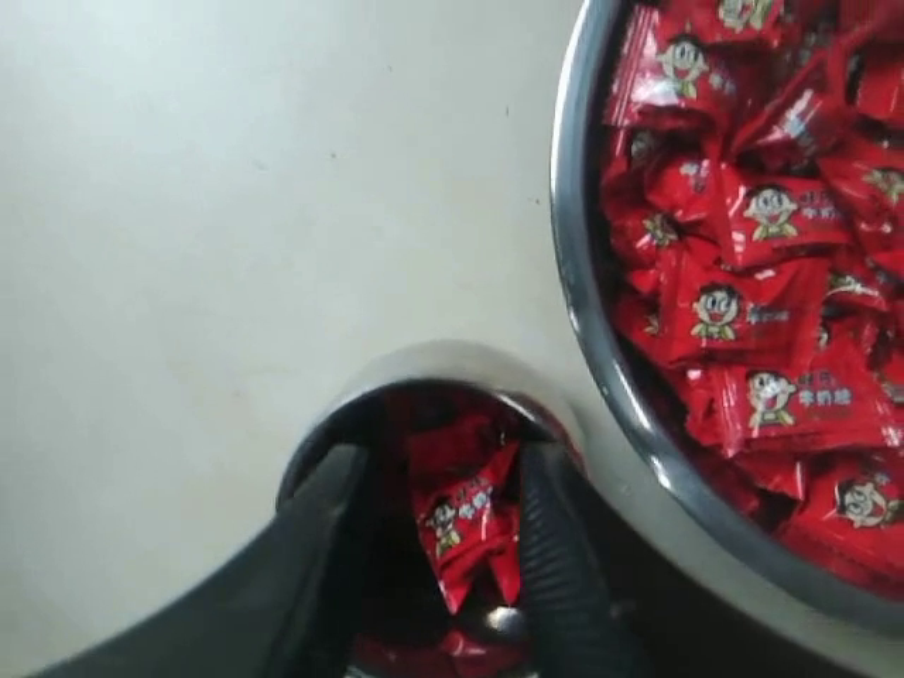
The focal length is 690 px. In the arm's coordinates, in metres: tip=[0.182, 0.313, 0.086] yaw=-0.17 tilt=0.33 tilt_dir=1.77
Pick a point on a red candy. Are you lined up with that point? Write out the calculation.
Red candy: pixel (459, 516)
Going straight down, the gripper lands at: (473, 415)
Offset right in the image ≈ -0.003 m
Offset up in the image ≈ -0.026 m
Image right, in the arm's axes = (cos(yaw), sin(yaw)) = (cos(-0.17), sin(-0.17)) = (0.986, -0.169)
Image up, in the arm's axes = (-sin(yaw), cos(yaw)) = (0.169, 0.986)
Move = offset right * image right + offset up * image up = -0.003 * (0.986, -0.169) + (-0.026) * (0.169, 0.986) = (-0.007, -0.025) m
Goal = tip + move = (0.182, 0.313) + (-0.007, -0.025) = (0.175, 0.288) m
Distance to move = sqrt((-0.007)^2 + (-0.025)^2) = 0.026 m
Lined up (within 0.02 m)? 0.026 >= 0.02, so no
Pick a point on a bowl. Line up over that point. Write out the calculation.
Bowl: pixel (572, 212)
Going straight down, the gripper lands at: (473, 415)
Offset right in the image ≈ 0.024 m
Offset up in the image ≈ 0.054 m
Image right, in the arm's axes = (cos(yaw), sin(yaw)) = (cos(-0.17), sin(-0.17)) = (0.986, -0.169)
Image up, in the arm's axes = (-sin(yaw), cos(yaw)) = (0.169, 0.986)
Move = offset right * image right + offset up * image up = 0.024 * (0.986, -0.169) + 0.054 * (0.169, 0.986) = (0.033, 0.049) m
Goal = tip + move = (0.182, 0.313) + (0.033, 0.049) = (0.215, 0.362) m
Distance to move = sqrt(0.033^2 + 0.049^2) = 0.059 m
Already lined up (within 0.02 m)? 0.059 >= 0.02, so no
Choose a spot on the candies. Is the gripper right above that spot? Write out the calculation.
Candies: pixel (749, 283)
Going straight down, the gripper lands at: (473, 415)
Offset right in the image ≈ 0.070 m
Offset up in the image ≈ 0.036 m
Image right, in the arm's axes = (cos(yaw), sin(yaw)) = (cos(-0.17), sin(-0.17)) = (0.986, -0.169)
Image up, in the arm's axes = (-sin(yaw), cos(yaw)) = (0.169, 0.986)
Move = offset right * image right + offset up * image up = 0.070 * (0.986, -0.169) + 0.036 * (0.169, 0.986) = (0.075, 0.024) m
Goal = tip + move = (0.182, 0.313) + (0.075, 0.024) = (0.257, 0.337) m
Distance to move = sqrt(0.075^2 + 0.024^2) = 0.079 m
Lined up (within 0.02 m)? 0.079 >= 0.02, so no
